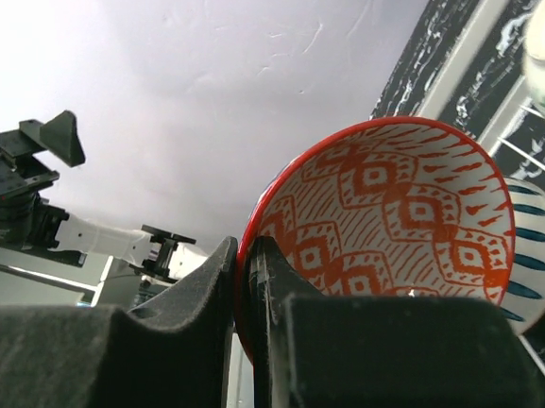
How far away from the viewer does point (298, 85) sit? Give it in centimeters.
Roughly 69.7 centimeters.
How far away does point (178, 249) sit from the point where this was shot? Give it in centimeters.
Roughly 67.2 centimeters.
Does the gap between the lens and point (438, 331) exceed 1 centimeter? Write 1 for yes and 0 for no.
1
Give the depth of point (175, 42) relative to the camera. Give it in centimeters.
Roughly 66.1 centimeters.
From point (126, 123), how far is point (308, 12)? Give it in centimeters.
Roughly 41.3 centimeters.
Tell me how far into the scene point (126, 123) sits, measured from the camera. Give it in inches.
Roughly 29.5 inches.
